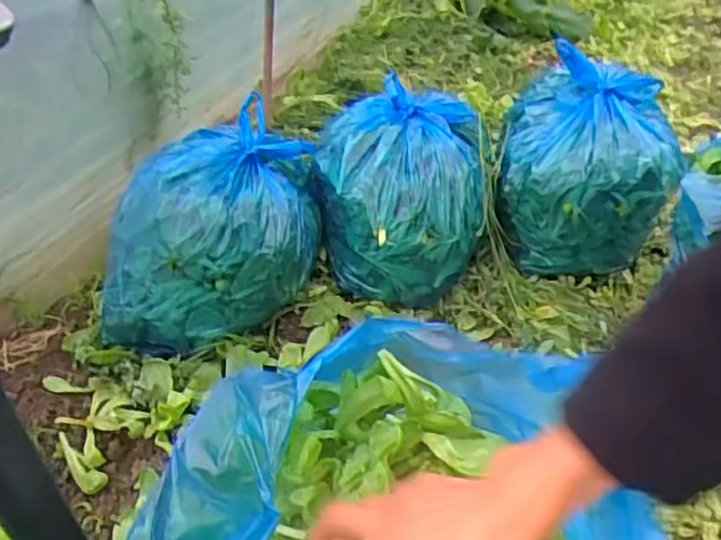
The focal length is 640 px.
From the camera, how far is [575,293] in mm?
1153

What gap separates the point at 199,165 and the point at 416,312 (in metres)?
0.459

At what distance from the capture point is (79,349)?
1054mm

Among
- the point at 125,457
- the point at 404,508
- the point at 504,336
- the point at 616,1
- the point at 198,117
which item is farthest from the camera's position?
the point at 616,1

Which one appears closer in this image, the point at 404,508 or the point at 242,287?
the point at 404,508

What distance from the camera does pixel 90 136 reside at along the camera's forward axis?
3.889ft

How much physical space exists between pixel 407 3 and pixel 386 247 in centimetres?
157.0

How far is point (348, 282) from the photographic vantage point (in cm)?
117.1

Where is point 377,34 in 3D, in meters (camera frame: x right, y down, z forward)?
(0.060, -0.839, 2.286)

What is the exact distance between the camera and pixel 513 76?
1.970 meters

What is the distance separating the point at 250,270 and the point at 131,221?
8.16 inches

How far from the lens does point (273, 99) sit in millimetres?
1789

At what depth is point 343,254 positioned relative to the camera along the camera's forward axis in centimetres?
114.4

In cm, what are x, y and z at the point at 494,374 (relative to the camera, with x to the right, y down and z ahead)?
(11.8, 9.2, 56.6)

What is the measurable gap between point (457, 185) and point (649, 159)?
0.328m

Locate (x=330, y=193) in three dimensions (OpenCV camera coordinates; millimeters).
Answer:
(-52, -133, 1124)

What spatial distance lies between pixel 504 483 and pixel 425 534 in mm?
53

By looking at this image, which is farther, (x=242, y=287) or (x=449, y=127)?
(x=449, y=127)

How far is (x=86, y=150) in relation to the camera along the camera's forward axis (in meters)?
1.197

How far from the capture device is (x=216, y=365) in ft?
3.402

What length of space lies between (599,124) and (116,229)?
0.836m

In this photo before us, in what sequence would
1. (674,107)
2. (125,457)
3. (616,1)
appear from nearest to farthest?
(125,457)
(674,107)
(616,1)

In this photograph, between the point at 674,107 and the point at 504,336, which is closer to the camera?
the point at 504,336
